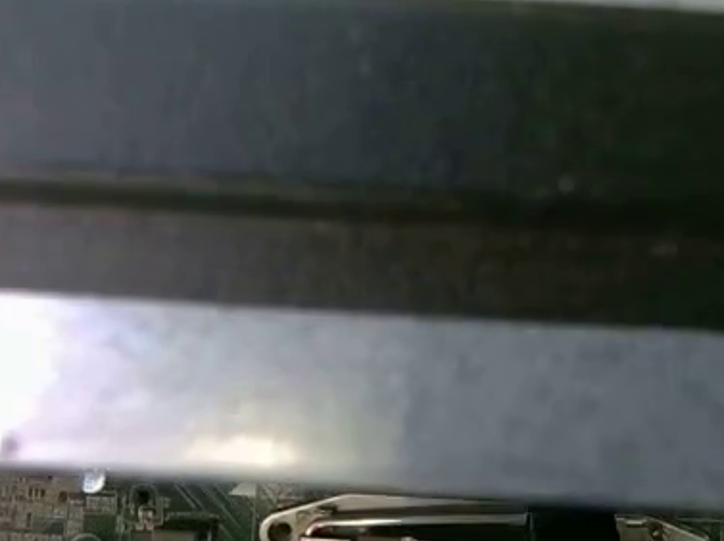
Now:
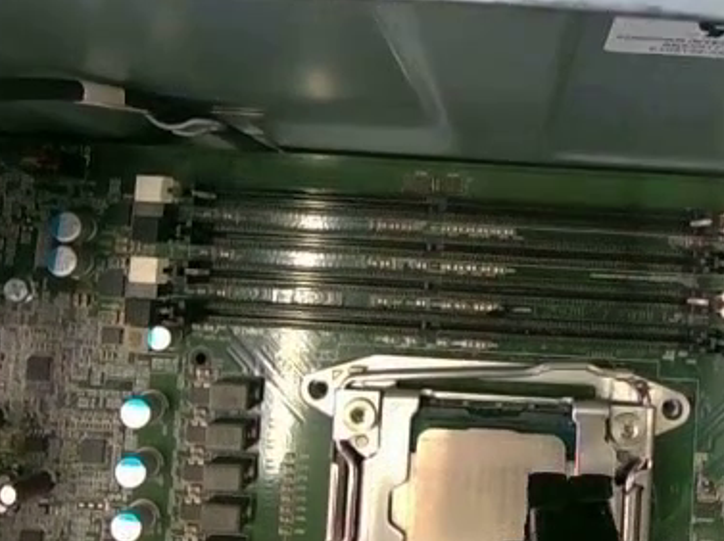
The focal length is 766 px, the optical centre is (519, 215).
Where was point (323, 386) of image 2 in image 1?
[286, 529]
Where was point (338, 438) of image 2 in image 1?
out of view
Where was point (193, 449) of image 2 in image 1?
out of view
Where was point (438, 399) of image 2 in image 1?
out of view
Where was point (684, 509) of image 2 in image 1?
out of view
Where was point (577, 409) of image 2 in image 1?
out of view
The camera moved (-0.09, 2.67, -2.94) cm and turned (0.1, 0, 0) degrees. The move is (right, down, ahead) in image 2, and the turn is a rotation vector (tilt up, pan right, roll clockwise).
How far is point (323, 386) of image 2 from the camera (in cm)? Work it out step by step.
Match in image 1: (286, 529)
Lens distortion: small
Without the rotation = (286, 529) rotated by (-0.1, 0, 0) degrees = (286, 531)
Parallax in y = 531 - 386 = 145 px
Pixels from centre = 531 - 215 = 316 px
Depth = (focal length * move down - pixels from centre * move ahead) / parallax = (766 * 2.67 - 316 * (-2.94)) / 145 = (2045.22 - (-929.04)) / 145 = 2974.26 / 145 = 20.5 cm
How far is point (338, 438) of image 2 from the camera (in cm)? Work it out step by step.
Match in image 1: out of view, so can't triangulate
Depth ≈ 19.6 cm
